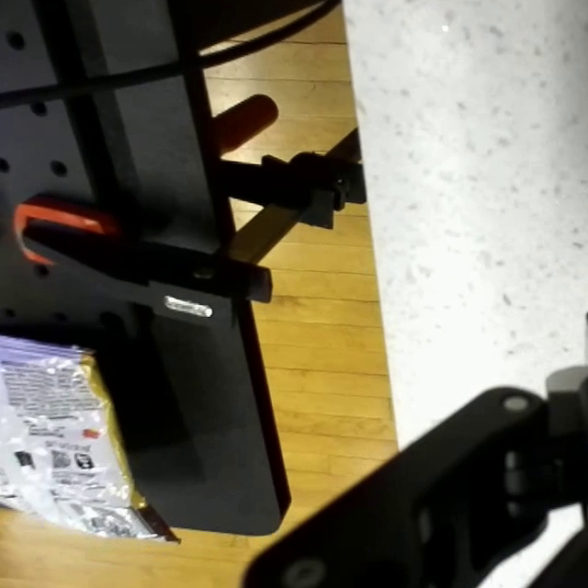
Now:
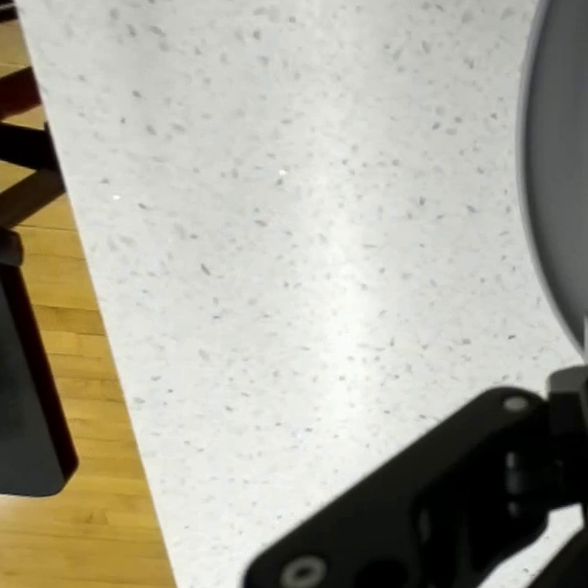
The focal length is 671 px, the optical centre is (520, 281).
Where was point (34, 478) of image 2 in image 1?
[255, 517]
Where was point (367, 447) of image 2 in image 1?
out of view
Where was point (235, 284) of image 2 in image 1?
[535, 316]
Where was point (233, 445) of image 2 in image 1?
hidden
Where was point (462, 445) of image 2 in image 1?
on the gripper
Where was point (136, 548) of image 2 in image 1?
hidden
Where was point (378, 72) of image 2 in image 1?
out of view
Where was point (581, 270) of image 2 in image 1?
out of view
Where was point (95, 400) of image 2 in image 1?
hidden
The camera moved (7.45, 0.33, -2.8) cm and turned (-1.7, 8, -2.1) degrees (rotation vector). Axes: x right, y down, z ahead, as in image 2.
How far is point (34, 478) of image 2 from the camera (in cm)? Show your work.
In image 1: (255, 517)
Lens distortion: small
Corrected for the turn = (255, 517) rotated by (1.7, -8, 2.1) degrees = (134, 498)
Disparity in x = 134 - 34 = 100 px
Pixels from centre = 134 - 520 = -386 px
Depth = (focal length * move right - pixels from centre * move ahead) / disparity = (671 * 7.45 - (-386) * (-2.8)) / 100 = (4998.95 - 1080.8) / 100 = 3918.15 / 100 = 39.2 cm
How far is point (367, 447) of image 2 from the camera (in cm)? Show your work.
In image 1: out of view, so can't triangulate
Depth: about 27.3 cm
